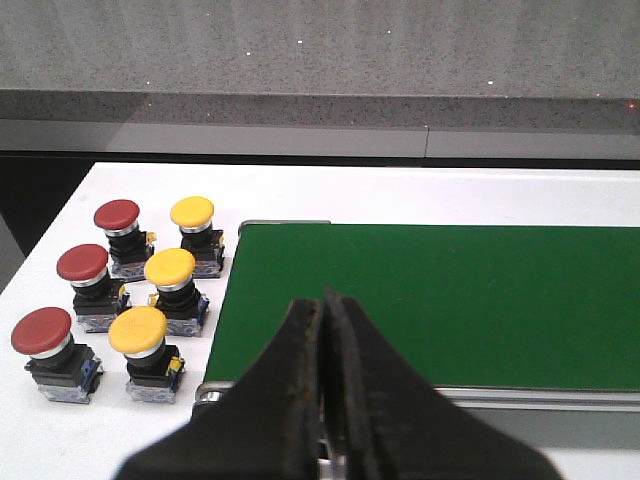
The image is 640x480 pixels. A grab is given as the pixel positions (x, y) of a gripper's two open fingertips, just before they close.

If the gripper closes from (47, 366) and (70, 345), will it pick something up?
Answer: No

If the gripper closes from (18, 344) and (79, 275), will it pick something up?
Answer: No

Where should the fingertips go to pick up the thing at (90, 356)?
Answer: [[12, 378], [95, 328]]

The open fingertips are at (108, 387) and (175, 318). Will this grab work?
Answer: Yes

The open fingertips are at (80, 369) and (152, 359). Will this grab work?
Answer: No

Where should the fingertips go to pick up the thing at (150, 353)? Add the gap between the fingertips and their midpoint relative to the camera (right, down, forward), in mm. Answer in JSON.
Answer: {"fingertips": [[105, 372], [188, 333]], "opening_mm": 60, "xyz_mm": [-125, 97, 356]}

